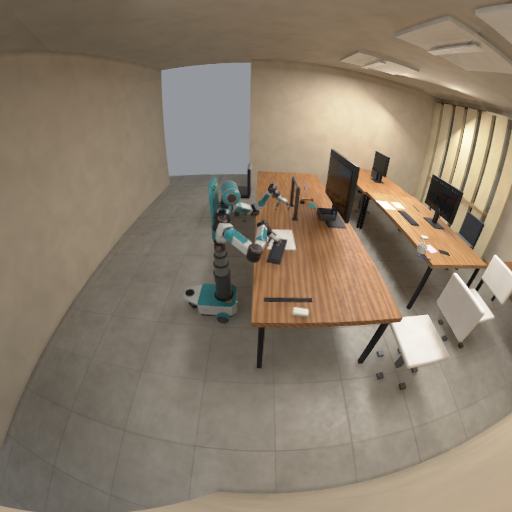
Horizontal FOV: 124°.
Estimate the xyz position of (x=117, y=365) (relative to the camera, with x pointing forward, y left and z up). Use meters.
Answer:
(1.818, 1.317, -1.042)

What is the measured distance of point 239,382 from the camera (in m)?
1.813

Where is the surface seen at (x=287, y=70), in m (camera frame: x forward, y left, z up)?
(3.838, -0.655, 3.856)

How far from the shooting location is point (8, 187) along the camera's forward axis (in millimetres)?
1288

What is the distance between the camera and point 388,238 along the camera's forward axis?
381.7 centimetres

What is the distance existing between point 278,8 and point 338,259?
253.1 cm

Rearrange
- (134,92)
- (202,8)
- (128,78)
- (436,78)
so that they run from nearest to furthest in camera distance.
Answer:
(202,8), (436,78), (128,78), (134,92)

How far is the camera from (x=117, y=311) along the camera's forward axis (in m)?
2.360

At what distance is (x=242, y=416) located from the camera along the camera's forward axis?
156.1 cm

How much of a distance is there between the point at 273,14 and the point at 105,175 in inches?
124.66

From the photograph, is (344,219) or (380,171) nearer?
(344,219)

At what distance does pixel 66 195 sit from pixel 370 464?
4111mm

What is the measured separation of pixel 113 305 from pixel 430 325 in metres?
3.337

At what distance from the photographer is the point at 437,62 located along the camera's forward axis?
5.506 feet

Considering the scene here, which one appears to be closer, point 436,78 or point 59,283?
point 59,283

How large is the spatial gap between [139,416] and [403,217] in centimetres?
381.4

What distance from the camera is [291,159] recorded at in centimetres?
504.1

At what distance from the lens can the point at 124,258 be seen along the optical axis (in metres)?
3.177

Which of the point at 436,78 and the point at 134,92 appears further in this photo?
the point at 134,92

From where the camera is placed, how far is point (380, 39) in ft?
5.468

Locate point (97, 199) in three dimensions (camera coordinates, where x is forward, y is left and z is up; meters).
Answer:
(2.887, 2.342, 0.835)

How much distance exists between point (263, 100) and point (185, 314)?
4426 mm

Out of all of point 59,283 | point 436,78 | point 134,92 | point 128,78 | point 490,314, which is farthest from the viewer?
point 134,92
